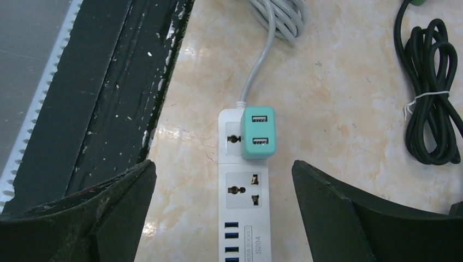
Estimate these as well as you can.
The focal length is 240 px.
Reading the image from its top edge downward, does the white power strip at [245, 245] come before the plug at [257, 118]?
=> no
If pixel rows were numbered from the bottom of the photo upward, which of the white power strip or the plug would sit on a higher-numbered row?
=> the plug
